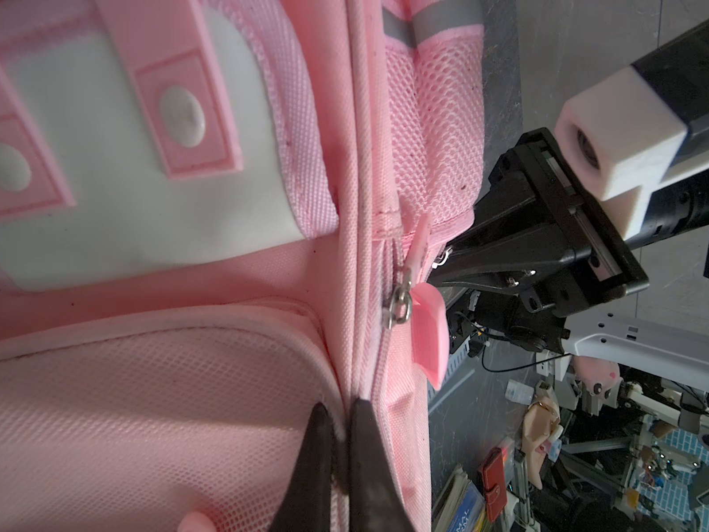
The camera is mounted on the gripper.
<question>Which is the far one, the spot at pixel column 255, row 122 or the spot at pixel column 424, row 514?</question>
<answer>The spot at pixel column 424, row 514.</answer>
<question>The spot at pixel column 331, row 435 — depth? [inches]</question>
<answer>3.3 in.</answer>
<question>Distance from camera to the spot at pixel column 333, row 103: does it exceed 1.4 in? Reply YES or NO.</question>
<answer>YES.</answer>
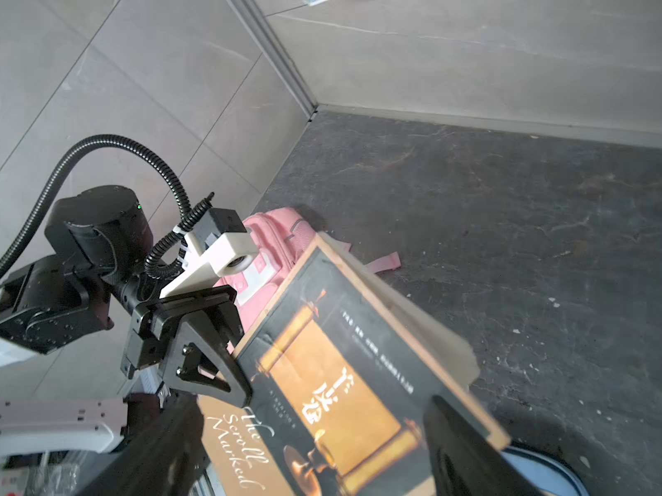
<question>Which is the far one, the spot at pixel column 341, row 116 or the spot at pixel column 536, row 125?</question>
<answer>The spot at pixel column 341, row 116.</answer>
<question>The spot at pixel column 609, row 154 — depth? [inches]</question>
<answer>15.2 in.</answer>
<question>Distance from camera to the spot at pixel column 199, row 337: does it exceed 5 in? Reply YES or NO.</question>
<answer>YES.</answer>
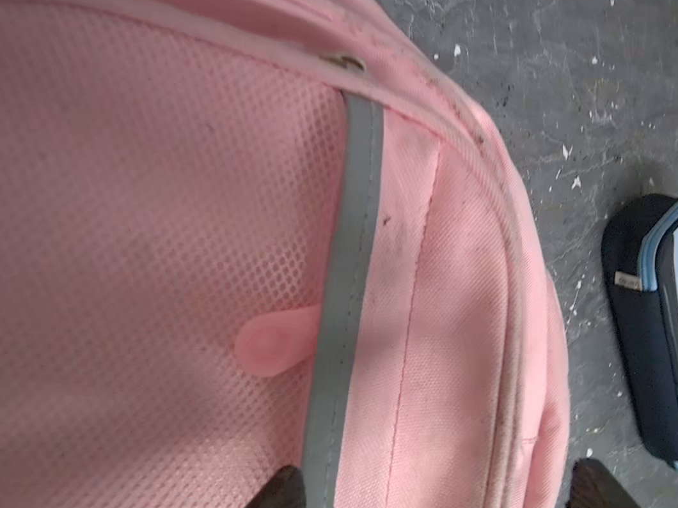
<question>Which is the far one, the spot at pixel column 653, row 246 or the spot at pixel column 452, row 94?</question>
<answer>The spot at pixel column 653, row 246.</answer>
<question>The spot at pixel column 654, row 264 — depth? [inches]</question>
<answer>10.3 in.</answer>
<question>Distance from camera to the spot at pixel column 529, row 65: does it exceed 5 in? Reply YES or NO.</question>
<answer>YES.</answer>
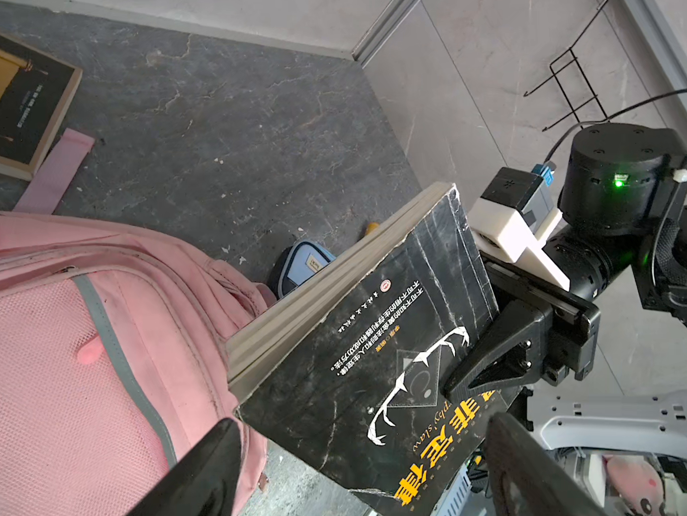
<question>Which is the far one, the spot at pixel column 13, row 230 or the spot at pixel column 365, row 337?</question>
<answer>The spot at pixel column 13, row 230.</answer>
<question>The spot at pixel column 338, row 478 — depth? [inches]</question>
<answer>7.7 in.</answer>
<question>Distance from camera to the spot at pixel column 27, row 183: does it exceed 20 in? Reply YES or NO.</question>
<answer>NO.</answer>
